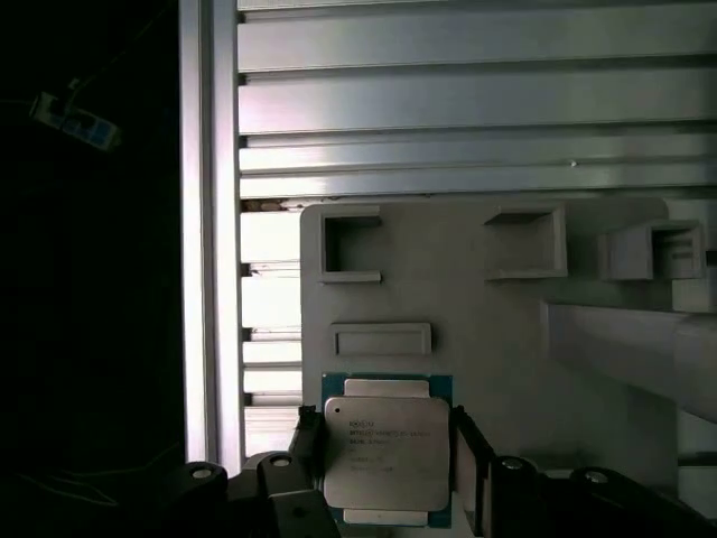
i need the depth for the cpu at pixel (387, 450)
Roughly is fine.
It's roughly 6 inches from the lens.
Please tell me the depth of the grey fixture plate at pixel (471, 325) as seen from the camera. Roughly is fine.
Somewhere near 10 inches.
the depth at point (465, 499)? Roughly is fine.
Point (465, 499) sits about 5 inches away.
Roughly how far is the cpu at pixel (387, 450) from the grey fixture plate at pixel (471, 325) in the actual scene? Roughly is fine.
I'd say 5 inches.
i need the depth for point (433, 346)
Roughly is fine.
10 inches from the camera.
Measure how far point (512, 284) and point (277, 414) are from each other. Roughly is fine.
Around 6 inches, point to point.
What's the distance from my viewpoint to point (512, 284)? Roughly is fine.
10 inches, roughly.
